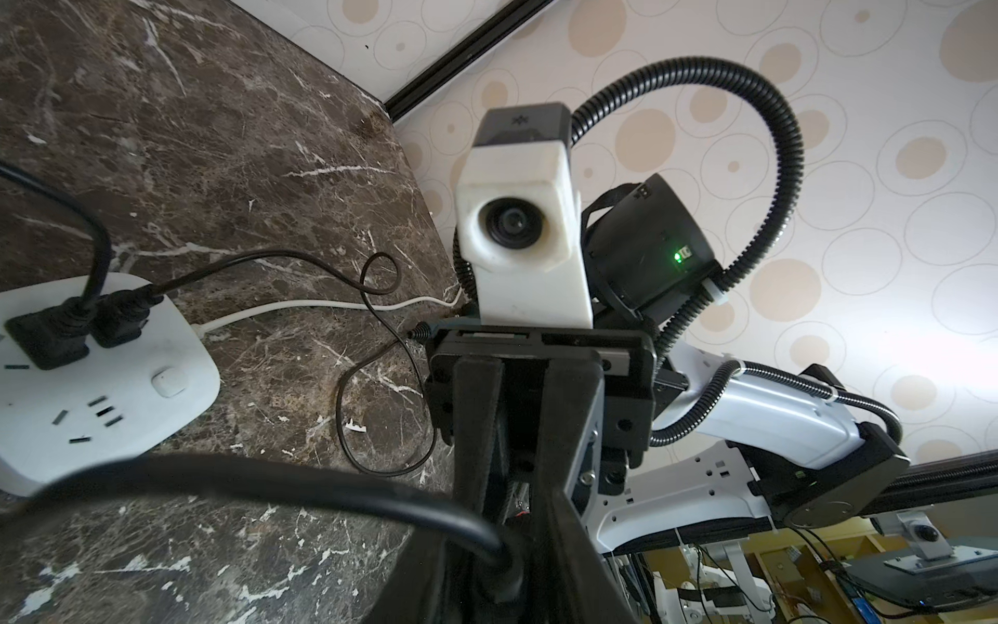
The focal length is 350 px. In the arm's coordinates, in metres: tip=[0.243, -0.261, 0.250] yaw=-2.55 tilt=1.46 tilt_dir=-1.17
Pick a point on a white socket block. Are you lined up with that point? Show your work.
White socket block: pixel (135, 347)
Where the gripper would land if it went straight down: (479, 513)
Offset right in the image ≈ -0.070 m
Offset up in the image ≈ 0.108 m
Image right, in the arm's axes = (cos(yaw), sin(yaw)) = (cos(-2.55), sin(-2.55)) = (-0.830, -0.558)
Image up, in the arm's axes = (-sin(yaw), cos(yaw)) = (0.558, -0.830)
Move = offset right * image right + offset up * image up = -0.070 * (-0.830, -0.558) + 0.108 * (0.558, -0.830) = (0.118, -0.051) m
Goal = tip + move = (0.243, -0.261) + (0.118, -0.051) = (0.361, -0.312) m
Length of the move = sqrt(0.118^2 + (-0.051)^2) = 0.129 m
Lined up (within 0.02 m)? 0.129 >= 0.02, so no
